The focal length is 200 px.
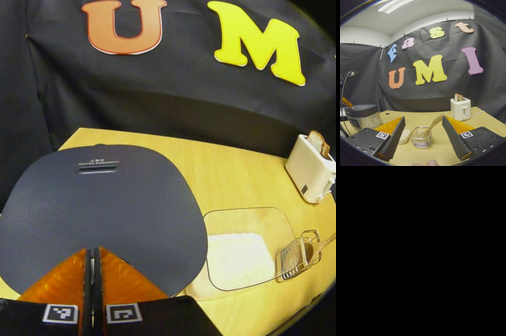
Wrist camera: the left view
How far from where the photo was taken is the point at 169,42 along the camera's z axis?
1.664 feet

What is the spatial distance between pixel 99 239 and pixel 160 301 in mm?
100

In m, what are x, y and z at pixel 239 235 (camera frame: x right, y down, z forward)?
(0.164, 0.153, 0.373)

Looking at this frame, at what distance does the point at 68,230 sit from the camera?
149mm

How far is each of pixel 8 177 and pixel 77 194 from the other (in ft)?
2.621

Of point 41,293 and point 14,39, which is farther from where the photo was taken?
point 14,39

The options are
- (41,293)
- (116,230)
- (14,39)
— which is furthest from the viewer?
(14,39)

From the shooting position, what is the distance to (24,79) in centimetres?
54.7

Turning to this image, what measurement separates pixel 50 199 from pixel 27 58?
2.511 feet

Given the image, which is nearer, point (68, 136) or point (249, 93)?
point (249, 93)

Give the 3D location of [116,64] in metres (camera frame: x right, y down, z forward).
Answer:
(-0.141, -0.404, 0.560)

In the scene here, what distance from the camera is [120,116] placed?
2.237 ft

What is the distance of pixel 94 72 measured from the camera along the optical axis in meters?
0.576

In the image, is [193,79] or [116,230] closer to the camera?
[116,230]

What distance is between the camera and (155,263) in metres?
0.142

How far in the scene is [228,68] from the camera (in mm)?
524

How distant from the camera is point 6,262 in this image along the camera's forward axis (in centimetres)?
10.2

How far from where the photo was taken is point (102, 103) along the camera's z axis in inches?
25.69

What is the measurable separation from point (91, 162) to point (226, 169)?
460mm

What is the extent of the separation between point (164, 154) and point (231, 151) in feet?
0.845

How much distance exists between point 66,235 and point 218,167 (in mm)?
524

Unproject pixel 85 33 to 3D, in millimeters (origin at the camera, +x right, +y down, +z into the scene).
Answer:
(-230, -555, 494)

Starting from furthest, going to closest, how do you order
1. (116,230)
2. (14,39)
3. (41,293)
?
(14,39)
(116,230)
(41,293)
